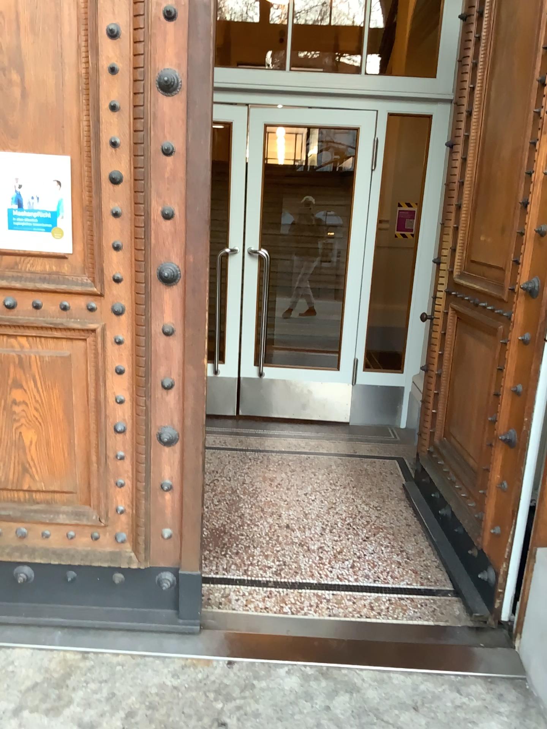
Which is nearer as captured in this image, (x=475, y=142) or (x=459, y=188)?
(x=475, y=142)

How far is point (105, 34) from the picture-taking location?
1.79 m

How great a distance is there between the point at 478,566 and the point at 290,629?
0.84m

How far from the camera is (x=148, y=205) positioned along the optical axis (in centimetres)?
192

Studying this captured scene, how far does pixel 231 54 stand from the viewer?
3.98 meters

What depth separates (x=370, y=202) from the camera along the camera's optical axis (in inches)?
163

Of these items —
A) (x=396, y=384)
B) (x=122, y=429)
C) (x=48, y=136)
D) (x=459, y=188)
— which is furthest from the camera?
(x=396, y=384)

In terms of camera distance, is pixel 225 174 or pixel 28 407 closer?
pixel 28 407

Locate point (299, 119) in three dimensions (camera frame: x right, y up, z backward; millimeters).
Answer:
(178, 1576, -4039)

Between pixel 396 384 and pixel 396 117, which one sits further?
pixel 396 384

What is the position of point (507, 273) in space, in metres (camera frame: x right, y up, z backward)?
(0.89, 0.31, -2.30)

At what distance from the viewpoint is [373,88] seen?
3.96 metres

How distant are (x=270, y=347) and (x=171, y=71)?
2.77 m

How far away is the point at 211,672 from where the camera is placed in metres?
2.09

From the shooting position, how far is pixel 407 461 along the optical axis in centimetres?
375

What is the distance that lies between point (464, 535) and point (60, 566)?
5.54 feet

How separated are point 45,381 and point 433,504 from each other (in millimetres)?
1894

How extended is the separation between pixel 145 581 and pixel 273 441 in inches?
76.0

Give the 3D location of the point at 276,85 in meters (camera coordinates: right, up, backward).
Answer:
(0.03, 1.77, -3.97)

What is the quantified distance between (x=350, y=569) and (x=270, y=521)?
0.53 m

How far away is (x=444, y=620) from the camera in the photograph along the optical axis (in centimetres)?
239

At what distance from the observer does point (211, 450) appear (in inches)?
153

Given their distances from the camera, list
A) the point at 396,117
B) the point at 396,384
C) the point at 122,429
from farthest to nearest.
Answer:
the point at 396,384
the point at 396,117
the point at 122,429
